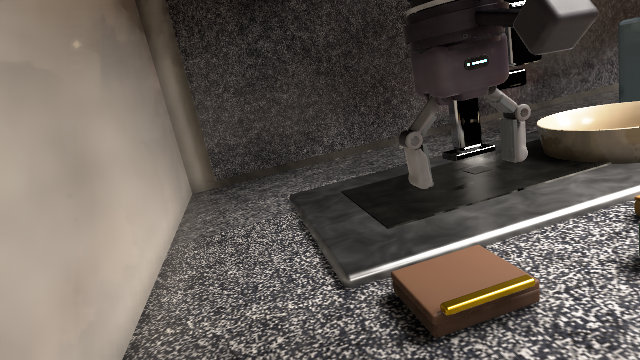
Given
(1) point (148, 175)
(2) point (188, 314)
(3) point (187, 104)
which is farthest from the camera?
(3) point (187, 104)

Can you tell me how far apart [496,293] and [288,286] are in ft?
0.813

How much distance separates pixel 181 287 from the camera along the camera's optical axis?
536 millimetres

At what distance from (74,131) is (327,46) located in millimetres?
821

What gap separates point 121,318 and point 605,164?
0.743 metres

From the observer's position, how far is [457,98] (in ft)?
0.875

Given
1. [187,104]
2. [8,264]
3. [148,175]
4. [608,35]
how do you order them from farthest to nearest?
[608,35] > [187,104] > [148,175] > [8,264]

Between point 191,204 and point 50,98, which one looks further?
point 191,204

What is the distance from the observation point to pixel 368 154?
1179mm

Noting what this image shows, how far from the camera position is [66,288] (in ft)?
1.072

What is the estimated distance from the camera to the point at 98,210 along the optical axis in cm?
43.4

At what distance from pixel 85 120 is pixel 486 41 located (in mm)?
454

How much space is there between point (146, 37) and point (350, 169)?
0.667m

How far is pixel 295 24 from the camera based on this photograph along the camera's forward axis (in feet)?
3.533

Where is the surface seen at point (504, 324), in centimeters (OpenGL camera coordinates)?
(16.4, -12.8, -33.4)

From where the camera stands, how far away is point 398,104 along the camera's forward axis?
1.194 m

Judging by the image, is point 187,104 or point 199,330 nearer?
point 199,330

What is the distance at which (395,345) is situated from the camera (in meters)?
0.336

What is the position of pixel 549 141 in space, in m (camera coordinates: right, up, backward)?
(0.430, 0.072, -0.704)

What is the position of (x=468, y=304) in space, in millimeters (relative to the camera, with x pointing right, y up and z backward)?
(126, -106, -320)

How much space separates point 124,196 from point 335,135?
0.729m

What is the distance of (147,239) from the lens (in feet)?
1.931

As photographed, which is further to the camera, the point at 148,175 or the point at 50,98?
the point at 148,175
